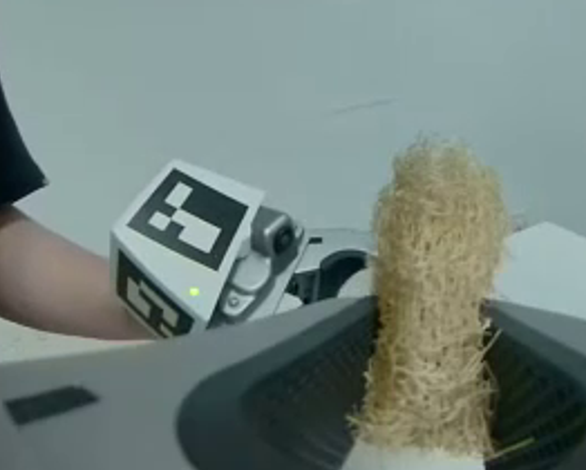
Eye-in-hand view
<question>How much further away from here is pixel x=332, y=193 than pixel x=435, y=390 (meters)?</question>
<answer>That's about 1.369 metres.</answer>
<question>Not the pixel distance, the real one: how far is pixel x=356, y=271 from pixel x=383, y=3 (meters)?</question>
<answer>About 1.413 metres apart.</answer>
<question>Measure the straight-line distance from pixel x=506, y=41 to pixel x=435, y=390. (in meters)</question>
<answer>1.686 metres</answer>
<question>Report the depth value at pixel x=157, y=236. (in meters)</question>
<answer>I'd say 0.186 metres.</answer>
